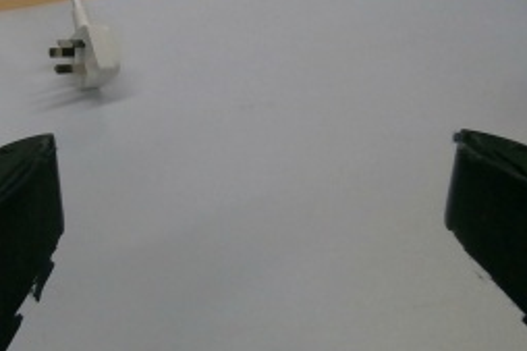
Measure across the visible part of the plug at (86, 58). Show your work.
Physical size ≈ 4.0 cm
Opposite edges: (63, 74), (115, 39)
Apparent size = √((115 - 63)² + (74 - 39)²) = 63 px
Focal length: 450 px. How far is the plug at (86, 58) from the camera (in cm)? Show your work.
Depth = focal length × physical size / apparent size = 450 × 4.0 / 63 = 28.6 cm
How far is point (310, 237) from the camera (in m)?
0.251
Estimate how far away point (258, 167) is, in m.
0.283
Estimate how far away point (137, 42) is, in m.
0.360
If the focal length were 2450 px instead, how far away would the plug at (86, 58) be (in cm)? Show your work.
Depth = focal length × physical size / apparent size = 2450 × 4.0 / 63 = 155.6 cm
